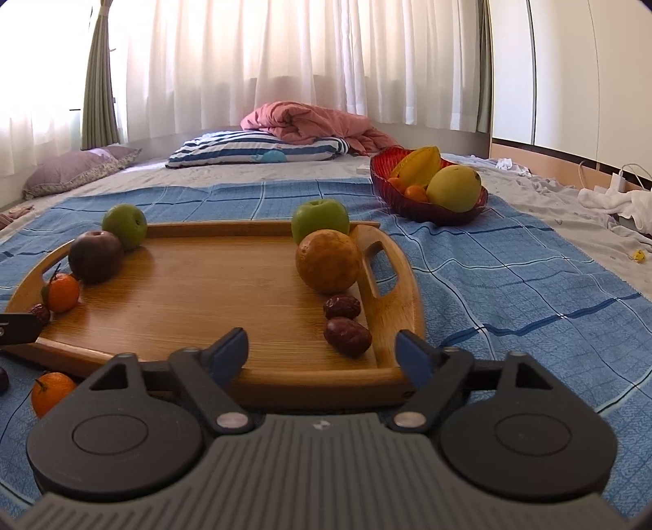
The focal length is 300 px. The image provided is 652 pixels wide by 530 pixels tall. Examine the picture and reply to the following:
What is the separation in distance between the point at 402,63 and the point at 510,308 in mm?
1637

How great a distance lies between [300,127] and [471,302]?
0.99 metres

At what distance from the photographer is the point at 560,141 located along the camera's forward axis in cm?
88.2

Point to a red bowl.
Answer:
(412,204)

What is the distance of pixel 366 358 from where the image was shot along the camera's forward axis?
17.7 cm

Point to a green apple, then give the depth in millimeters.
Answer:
(321, 218), 282 millimeters

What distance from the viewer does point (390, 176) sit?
1.669ft

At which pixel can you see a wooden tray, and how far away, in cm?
(204,302), 23.0 cm

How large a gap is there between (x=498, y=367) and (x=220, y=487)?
3.15 inches

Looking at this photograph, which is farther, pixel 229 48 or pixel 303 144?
pixel 229 48

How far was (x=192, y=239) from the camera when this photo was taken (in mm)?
345

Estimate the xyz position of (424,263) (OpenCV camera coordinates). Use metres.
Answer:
(0.103, 0.003, 0.295)

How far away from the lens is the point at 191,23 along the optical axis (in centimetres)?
117.8

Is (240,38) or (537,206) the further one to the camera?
(240,38)

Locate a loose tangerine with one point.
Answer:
[51, 391]

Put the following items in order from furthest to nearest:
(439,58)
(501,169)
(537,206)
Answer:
(439,58), (501,169), (537,206)

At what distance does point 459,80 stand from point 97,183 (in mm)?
1907

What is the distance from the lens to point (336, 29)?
128.8 centimetres

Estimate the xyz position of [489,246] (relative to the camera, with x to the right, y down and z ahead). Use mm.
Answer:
(214, -16, 348)

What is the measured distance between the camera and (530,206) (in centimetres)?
53.0

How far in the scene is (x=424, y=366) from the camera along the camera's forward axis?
95 mm
